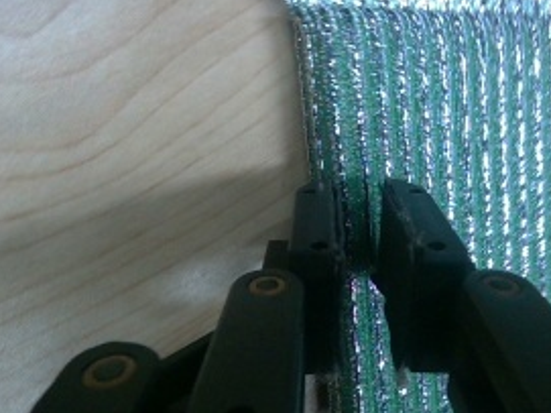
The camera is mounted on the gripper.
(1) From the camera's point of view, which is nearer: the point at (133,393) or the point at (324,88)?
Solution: point at (133,393)
